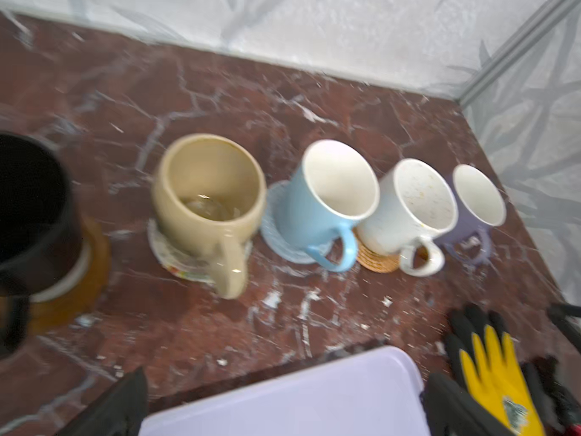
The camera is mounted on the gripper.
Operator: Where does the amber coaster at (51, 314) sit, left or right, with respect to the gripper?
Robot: Left
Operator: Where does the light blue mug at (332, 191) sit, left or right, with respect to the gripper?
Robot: Right
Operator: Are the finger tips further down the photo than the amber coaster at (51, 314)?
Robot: Yes
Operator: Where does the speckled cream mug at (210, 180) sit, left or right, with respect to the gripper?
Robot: Left
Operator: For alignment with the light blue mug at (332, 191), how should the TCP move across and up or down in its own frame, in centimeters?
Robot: Right: 6.1 cm / down: 3.2 cm
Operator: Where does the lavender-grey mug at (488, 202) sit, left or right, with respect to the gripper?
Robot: Right
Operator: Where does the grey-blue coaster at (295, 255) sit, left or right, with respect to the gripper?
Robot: Right
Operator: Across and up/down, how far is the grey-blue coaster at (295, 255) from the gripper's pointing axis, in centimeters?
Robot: Right: 1.7 cm / down: 9.8 cm
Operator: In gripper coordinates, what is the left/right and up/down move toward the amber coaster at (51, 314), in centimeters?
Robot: Left: 18.8 cm / down: 7.8 cm
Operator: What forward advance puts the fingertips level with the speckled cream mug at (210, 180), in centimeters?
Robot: Approx. 22.6 cm
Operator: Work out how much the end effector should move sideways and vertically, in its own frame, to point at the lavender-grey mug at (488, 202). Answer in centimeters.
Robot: Right: 29.2 cm / down: 6.6 cm
